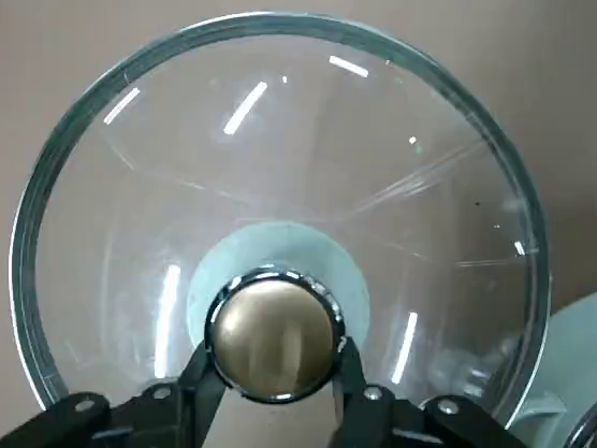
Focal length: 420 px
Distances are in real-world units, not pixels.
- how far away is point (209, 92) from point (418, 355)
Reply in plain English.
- It's about 0.153 m.
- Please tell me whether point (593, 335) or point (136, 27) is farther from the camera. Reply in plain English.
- Point (136, 27) is further.
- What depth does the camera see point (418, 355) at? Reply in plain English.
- It's roughly 0.191 m from the lens.
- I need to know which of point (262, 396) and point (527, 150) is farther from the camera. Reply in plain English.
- It's point (527, 150).
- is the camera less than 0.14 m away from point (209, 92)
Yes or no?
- no
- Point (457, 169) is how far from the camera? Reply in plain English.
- Roughly 0.187 m from the viewpoint.
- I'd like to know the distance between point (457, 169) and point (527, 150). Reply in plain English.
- Estimated: 0.229 m.
